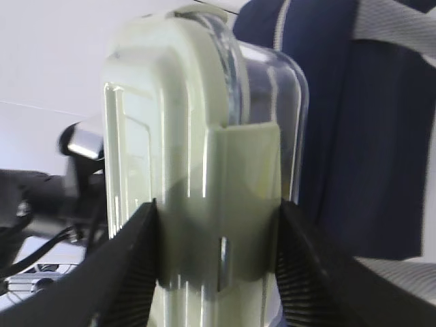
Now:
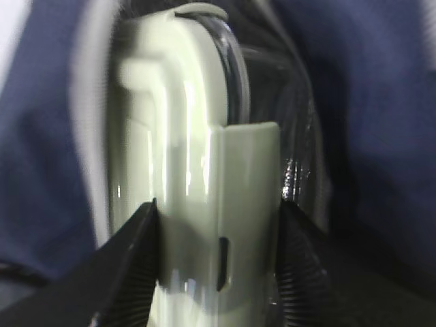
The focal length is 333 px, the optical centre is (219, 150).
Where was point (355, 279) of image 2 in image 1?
on the gripper
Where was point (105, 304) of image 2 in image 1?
on the gripper
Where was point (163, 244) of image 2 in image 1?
on the gripper
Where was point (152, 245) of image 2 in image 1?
on the gripper
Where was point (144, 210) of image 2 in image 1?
on the gripper
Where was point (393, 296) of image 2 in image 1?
on the gripper
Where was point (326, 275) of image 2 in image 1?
on the gripper
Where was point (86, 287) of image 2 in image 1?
on the gripper
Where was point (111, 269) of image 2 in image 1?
on the gripper
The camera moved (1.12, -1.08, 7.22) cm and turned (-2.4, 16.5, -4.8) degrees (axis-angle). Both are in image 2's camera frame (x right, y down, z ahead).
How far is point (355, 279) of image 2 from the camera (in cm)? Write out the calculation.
Match in image 1: it moves with the camera, so can't triangulate
Depth ~ 7.1 cm
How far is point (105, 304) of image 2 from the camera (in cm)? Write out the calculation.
Match in image 1: it moves with the camera, so can't triangulate
Depth ~ 6.2 cm
